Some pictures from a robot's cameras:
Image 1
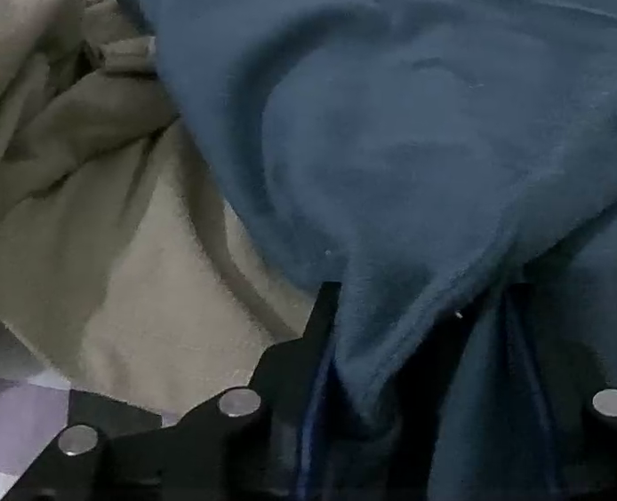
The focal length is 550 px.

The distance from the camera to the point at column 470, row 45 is 18 cm.
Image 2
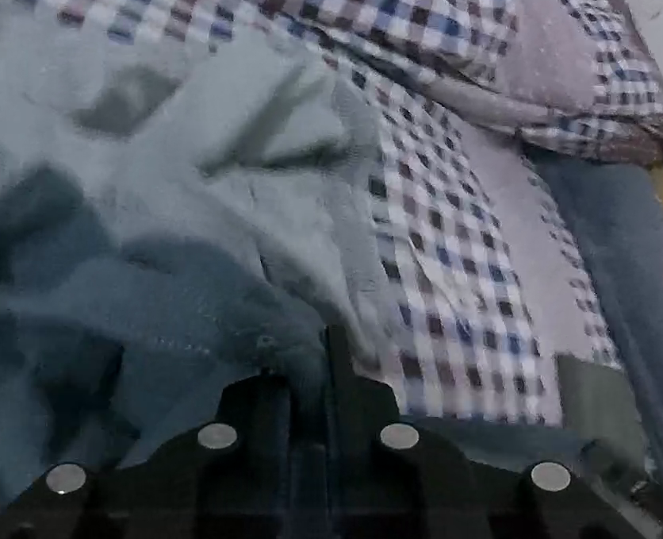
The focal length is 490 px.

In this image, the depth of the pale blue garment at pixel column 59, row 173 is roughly 22 cm.
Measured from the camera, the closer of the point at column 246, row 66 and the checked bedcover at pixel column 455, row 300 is the point at column 246, row 66.
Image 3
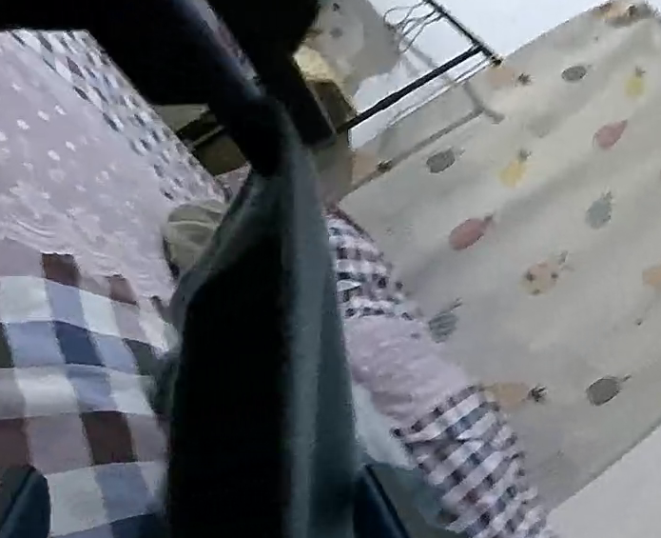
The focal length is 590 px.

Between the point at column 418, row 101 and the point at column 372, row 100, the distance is 16 cm.
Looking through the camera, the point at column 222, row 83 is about 10 cm away.
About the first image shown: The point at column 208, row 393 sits 12 cm from the camera.
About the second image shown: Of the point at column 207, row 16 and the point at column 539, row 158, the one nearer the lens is the point at column 207, row 16.
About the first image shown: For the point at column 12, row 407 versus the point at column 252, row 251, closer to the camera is the point at column 12, row 407.
